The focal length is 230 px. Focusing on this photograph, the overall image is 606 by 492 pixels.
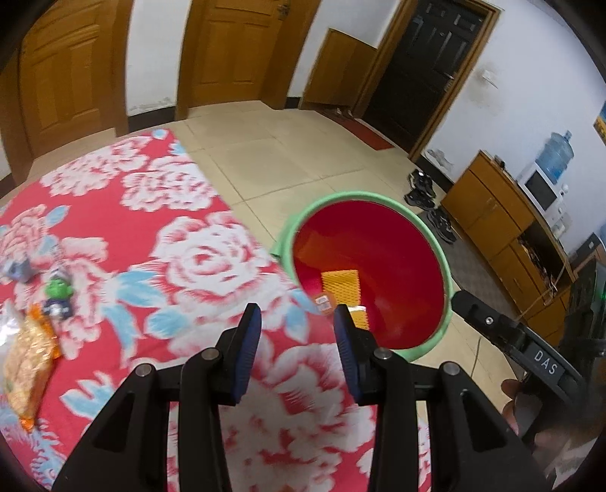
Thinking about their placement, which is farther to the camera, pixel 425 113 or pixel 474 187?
pixel 425 113

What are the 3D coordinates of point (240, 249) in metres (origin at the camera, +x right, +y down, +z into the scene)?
(-0.051, -0.001, 0.198)

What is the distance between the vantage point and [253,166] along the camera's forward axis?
47.16 inches

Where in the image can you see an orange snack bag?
(28, 363)

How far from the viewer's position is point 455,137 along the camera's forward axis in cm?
157.3

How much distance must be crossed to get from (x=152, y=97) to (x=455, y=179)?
2.528m

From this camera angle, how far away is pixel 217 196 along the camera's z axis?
228 mm

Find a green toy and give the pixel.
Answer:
[57, 290]

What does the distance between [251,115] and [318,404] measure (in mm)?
1905

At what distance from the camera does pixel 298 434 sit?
0.397 feet

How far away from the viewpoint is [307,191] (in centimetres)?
118.6

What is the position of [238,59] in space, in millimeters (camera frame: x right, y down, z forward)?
(-498, -1547, 1360)

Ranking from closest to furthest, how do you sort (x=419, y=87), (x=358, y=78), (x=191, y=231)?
1. (x=191, y=231)
2. (x=419, y=87)
3. (x=358, y=78)

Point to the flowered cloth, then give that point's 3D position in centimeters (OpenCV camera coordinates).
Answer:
[197, 261], at (-8.4, 0.9, 17.9)

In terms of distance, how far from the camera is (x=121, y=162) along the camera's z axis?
0.220 meters

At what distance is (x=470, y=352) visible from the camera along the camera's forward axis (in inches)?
33.67

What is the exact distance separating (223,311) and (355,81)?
2624mm

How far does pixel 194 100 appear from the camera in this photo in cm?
143.3

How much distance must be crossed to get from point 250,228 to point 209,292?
2.614ft

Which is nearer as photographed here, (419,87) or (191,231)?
(191,231)
